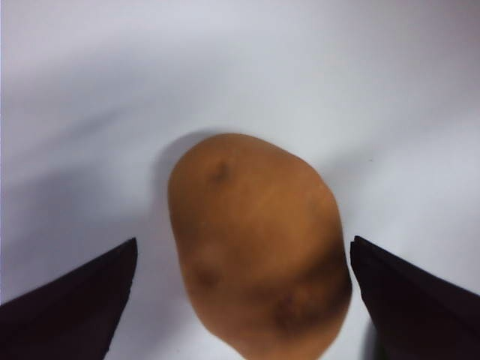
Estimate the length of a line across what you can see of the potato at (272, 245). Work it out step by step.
Actual size ≈ 6.3 cm
Edges: (179, 261), (341, 234)
Apparent size = √((341 - 179)² + (261 - 234)²) = 164 px
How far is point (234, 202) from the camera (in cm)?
12.0
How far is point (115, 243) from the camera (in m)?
0.17
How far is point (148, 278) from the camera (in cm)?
11.3
